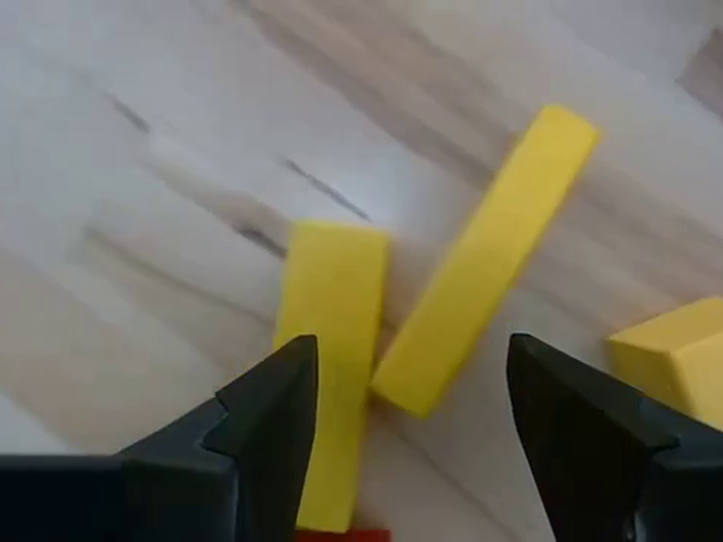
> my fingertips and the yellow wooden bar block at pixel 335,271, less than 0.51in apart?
No.
